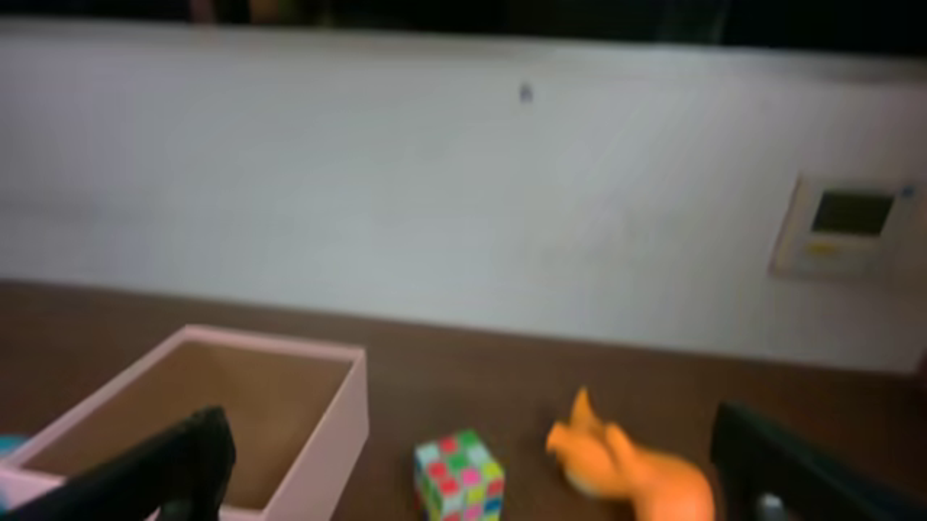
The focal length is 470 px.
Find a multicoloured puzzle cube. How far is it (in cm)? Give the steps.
Pixel: (458, 471)
Opposite edges: (416, 475), (503, 475)
Span in the image = 503 - 416 = 87 px
Physical span ~ 7.1 cm
Depth = focal length * physical span / span in the image = 470 * 7.1 / 87 = 38.4 cm
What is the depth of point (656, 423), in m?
0.521
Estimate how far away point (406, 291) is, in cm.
70.0
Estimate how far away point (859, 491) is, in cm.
6.2
